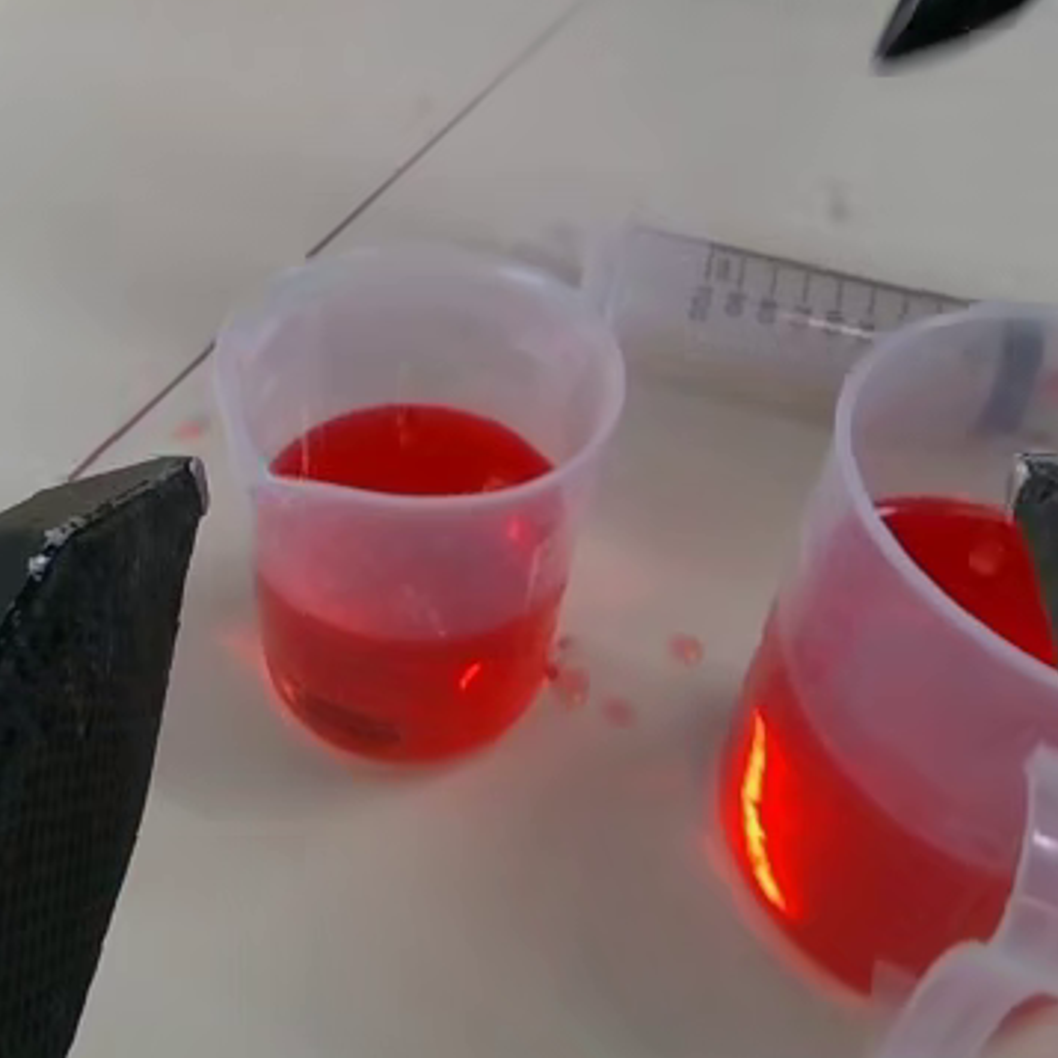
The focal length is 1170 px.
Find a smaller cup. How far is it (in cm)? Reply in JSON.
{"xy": [413, 502], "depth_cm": 19.5}
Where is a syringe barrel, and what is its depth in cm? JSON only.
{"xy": [763, 306], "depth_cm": 34.0}
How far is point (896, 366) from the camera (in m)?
0.206
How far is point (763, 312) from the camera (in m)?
0.340
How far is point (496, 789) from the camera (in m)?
0.248
